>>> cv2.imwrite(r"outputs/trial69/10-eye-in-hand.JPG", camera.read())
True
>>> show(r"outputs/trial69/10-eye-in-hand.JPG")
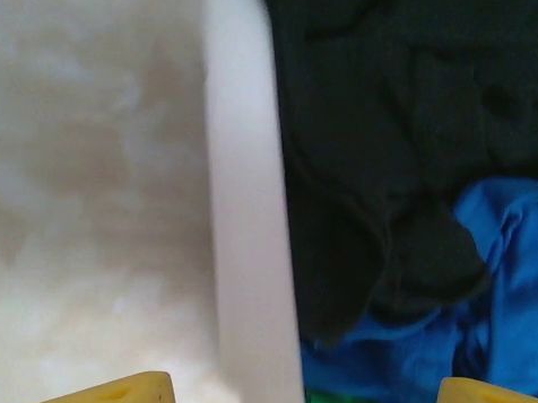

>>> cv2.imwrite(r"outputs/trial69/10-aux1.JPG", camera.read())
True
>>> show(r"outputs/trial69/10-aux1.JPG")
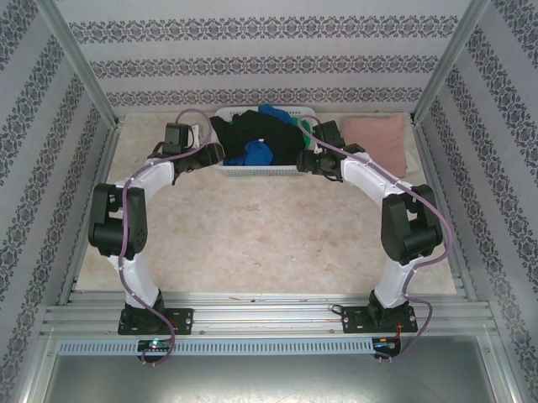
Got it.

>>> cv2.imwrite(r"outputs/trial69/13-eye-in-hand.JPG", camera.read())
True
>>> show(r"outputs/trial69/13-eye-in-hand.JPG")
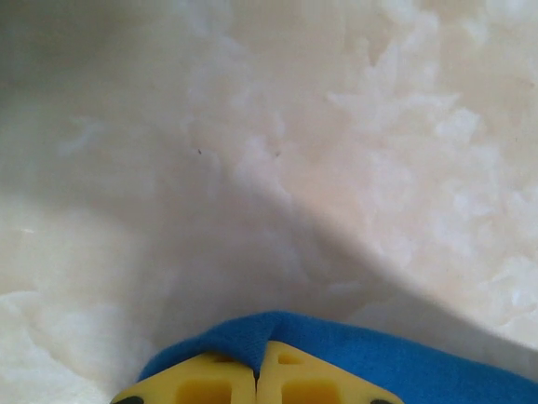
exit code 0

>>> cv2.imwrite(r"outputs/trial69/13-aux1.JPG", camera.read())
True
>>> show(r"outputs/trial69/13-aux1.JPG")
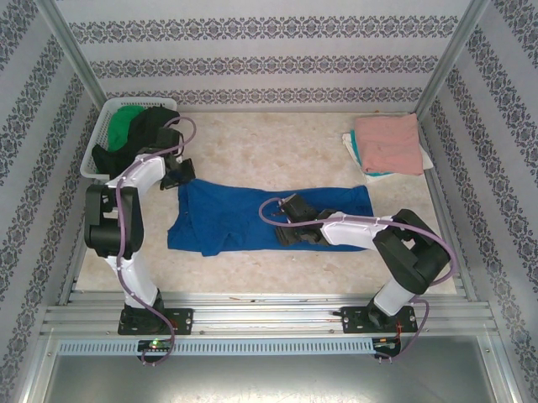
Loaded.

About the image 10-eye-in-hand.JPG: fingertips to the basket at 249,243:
Left 1 centimetre, up 3 centimetres, forward 2 centimetres.
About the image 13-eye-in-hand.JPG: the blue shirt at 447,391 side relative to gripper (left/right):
Right.
